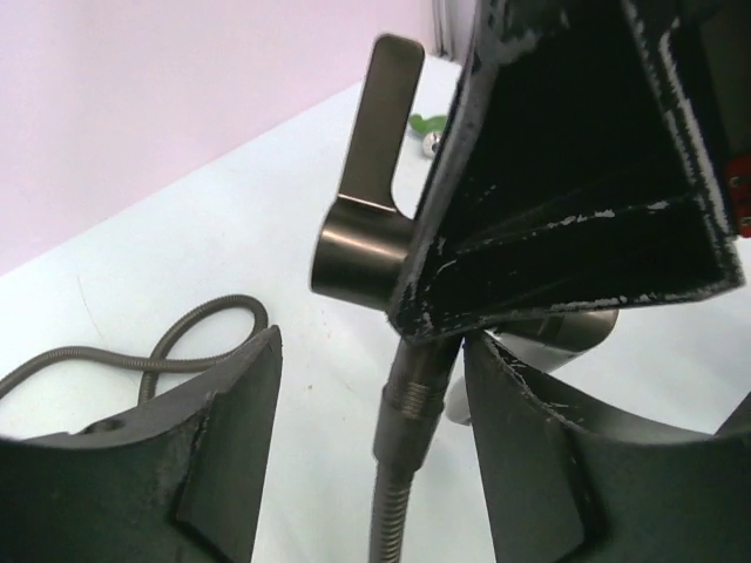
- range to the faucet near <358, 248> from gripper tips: 1.3in
